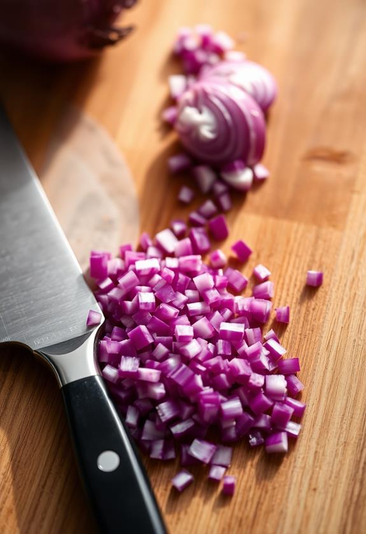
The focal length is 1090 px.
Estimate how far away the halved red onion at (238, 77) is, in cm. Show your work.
Edges: (204, 68), (272, 104)
Physical span ≈ 3.3 cm
Span in pixels = √((272 - 204)² + (104 - 68)²) = 77 px
Depth = focal length · physical span / span in pixels = 1090 · 3.3 / 77 = 46.7 cm
